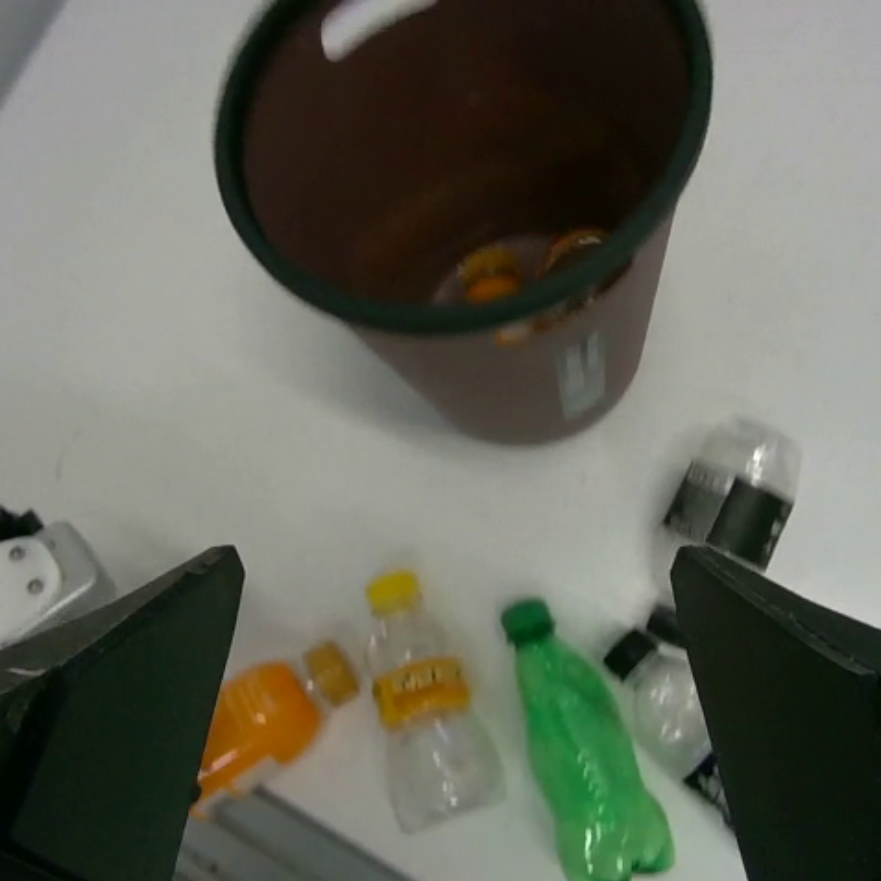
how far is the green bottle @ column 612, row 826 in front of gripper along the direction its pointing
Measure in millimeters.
18 millimeters

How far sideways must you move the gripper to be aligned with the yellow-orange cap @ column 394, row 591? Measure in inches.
left 1.5 inches

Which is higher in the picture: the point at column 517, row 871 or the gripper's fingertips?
the gripper's fingertips

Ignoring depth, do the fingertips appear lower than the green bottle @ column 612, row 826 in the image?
no

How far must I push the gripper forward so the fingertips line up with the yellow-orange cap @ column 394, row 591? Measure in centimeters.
15.1 centimeters

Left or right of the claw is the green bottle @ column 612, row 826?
right

